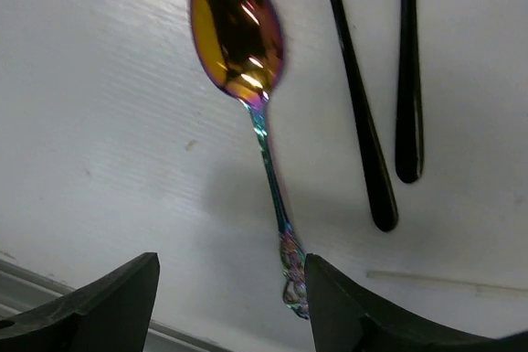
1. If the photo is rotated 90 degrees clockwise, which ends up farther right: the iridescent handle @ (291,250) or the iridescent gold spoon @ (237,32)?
the iridescent gold spoon
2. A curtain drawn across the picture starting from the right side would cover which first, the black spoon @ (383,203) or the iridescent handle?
the black spoon
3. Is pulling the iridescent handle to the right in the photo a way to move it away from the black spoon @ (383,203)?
no
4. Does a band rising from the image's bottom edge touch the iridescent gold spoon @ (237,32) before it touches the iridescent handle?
no
